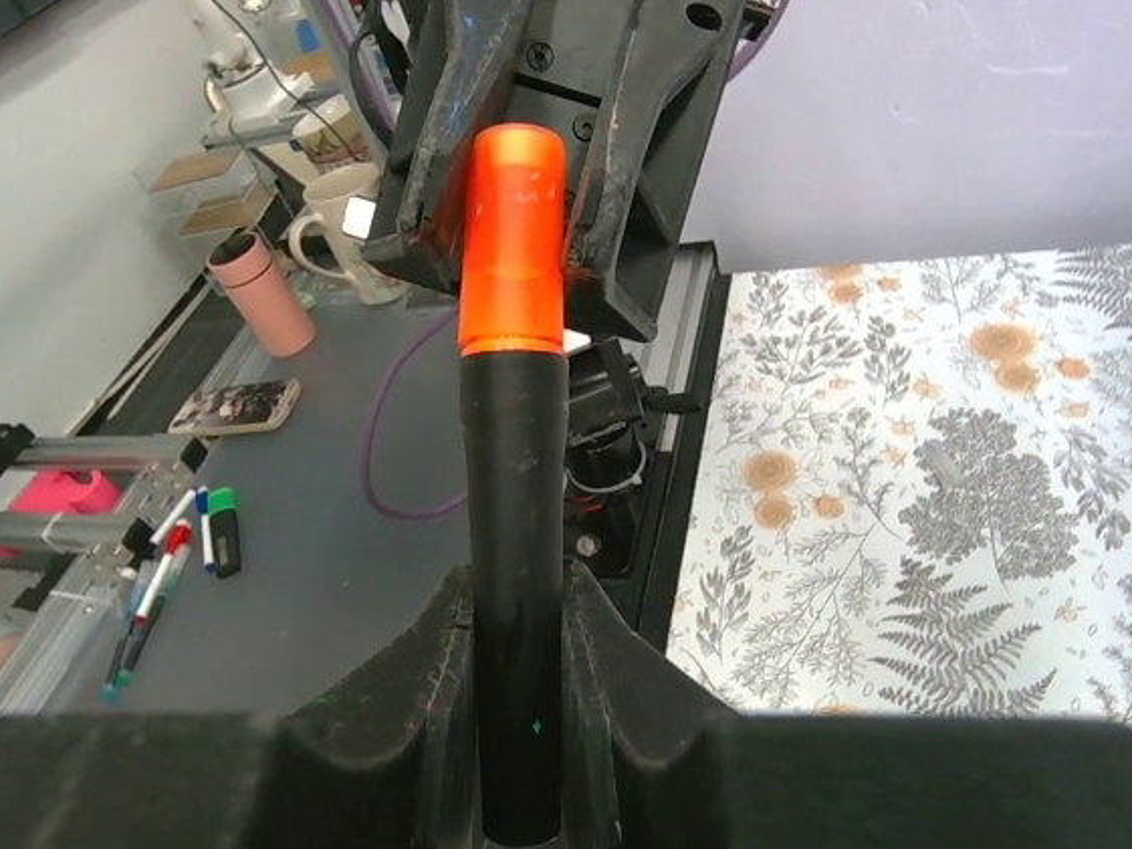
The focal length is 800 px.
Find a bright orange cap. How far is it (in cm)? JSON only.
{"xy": [511, 293], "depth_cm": 11.0}
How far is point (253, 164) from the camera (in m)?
2.563
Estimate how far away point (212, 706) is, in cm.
62.4
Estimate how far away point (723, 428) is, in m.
0.657
